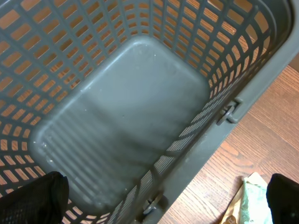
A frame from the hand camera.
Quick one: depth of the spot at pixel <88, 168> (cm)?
41.1 cm.
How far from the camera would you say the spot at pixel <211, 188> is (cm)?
41.4 cm.
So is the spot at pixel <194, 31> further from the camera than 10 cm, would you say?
Yes.
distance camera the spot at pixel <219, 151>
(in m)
0.432 m.
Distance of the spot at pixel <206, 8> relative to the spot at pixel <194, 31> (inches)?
1.7 in.
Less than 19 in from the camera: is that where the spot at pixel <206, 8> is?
Yes.
